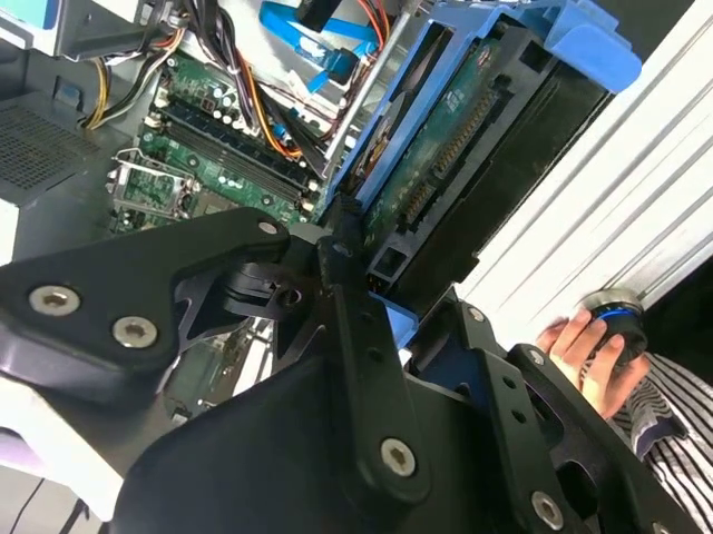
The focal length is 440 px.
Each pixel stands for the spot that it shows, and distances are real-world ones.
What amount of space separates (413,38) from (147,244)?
19.1 cm

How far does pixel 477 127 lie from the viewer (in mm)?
109

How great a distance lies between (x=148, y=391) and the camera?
6.8cm

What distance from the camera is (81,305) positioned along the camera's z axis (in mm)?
68

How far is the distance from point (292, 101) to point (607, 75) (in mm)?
272

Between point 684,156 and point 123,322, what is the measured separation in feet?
1.549

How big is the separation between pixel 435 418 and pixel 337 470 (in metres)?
0.026

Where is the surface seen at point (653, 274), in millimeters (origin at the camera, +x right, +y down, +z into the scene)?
(311, 11, 456)

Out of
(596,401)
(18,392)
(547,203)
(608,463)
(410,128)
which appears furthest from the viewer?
(596,401)

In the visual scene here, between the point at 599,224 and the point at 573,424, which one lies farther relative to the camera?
the point at 599,224

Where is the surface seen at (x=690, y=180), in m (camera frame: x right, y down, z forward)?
(0.308, -0.076, 0.400)

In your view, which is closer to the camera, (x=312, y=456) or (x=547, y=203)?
(x=312, y=456)

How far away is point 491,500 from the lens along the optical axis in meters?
0.073

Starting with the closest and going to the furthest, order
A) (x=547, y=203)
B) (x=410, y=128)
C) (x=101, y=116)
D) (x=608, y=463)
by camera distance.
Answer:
(x=608, y=463)
(x=410, y=128)
(x=101, y=116)
(x=547, y=203)

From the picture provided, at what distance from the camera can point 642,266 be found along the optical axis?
0.452m

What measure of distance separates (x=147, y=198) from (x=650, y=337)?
59.9 centimetres

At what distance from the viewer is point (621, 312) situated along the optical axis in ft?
1.480

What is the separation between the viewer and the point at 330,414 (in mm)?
76

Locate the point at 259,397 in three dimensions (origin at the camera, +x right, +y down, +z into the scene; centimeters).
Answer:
(-1.6, 2.2, 7.3)

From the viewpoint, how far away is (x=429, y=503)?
0.067m

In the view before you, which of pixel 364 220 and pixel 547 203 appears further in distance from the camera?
pixel 547 203

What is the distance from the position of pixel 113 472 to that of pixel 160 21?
34.1cm

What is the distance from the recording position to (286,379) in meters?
0.079
